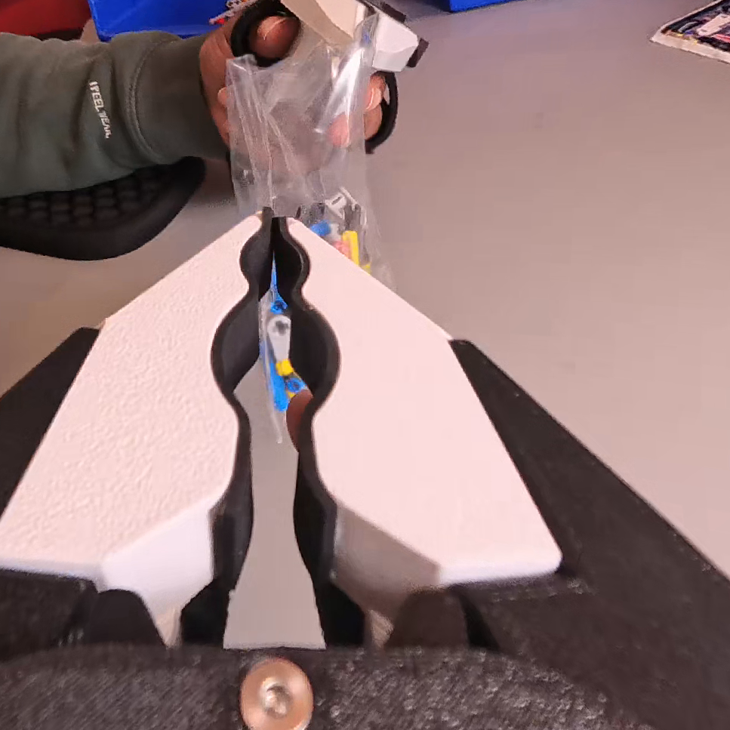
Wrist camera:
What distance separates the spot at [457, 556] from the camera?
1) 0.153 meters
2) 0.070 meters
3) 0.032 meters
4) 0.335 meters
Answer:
2
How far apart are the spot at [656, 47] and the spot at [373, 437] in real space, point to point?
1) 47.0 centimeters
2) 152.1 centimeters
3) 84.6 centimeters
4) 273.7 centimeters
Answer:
1
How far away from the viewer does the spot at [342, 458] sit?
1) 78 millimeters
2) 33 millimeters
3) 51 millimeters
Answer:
1
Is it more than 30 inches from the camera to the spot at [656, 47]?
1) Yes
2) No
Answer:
2
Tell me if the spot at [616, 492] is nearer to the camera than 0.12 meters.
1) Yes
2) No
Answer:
1
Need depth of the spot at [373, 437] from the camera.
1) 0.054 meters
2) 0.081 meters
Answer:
2
